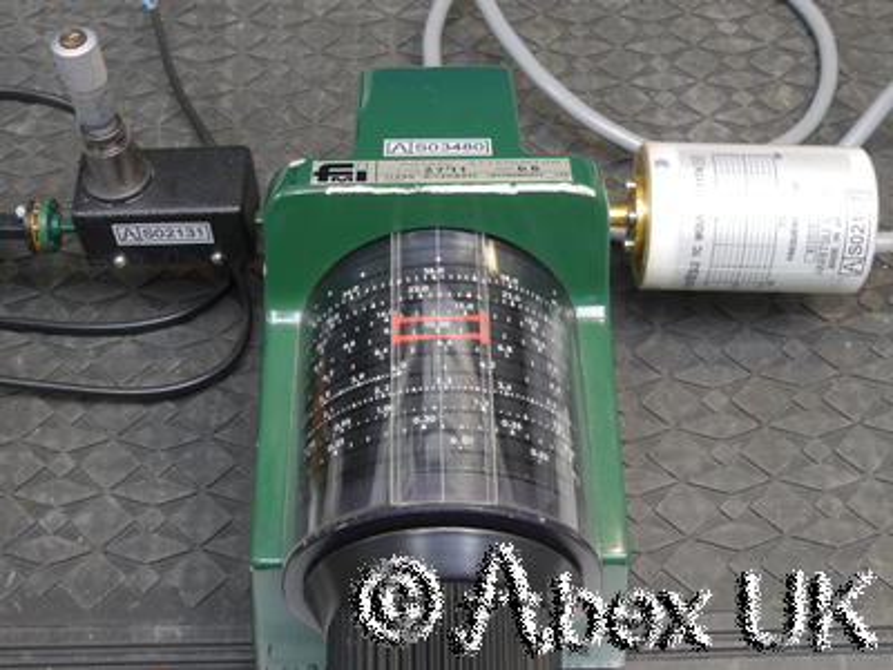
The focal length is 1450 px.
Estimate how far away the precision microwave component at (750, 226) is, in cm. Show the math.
Edge pixels: (610, 214), (879, 221)
Physical size ≈ 9.7 cm
Size in the image = √((879 − 610)² + (221 − 214)²) = 269 px
Depth = focal length × physical size ÷ size in the image = 1450 × 9.7 ÷ 269 = 52.3 cm
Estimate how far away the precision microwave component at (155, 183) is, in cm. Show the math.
Edge pixels: (93, 31), (93, 259)
Physical size ≈ 7.8 cm
Size in the image = 259 − 31 = 228 px
Depth = focal length × physical size ÷ size in the image = 1450 × 7.8 ÷ 228 = 49.6 cm
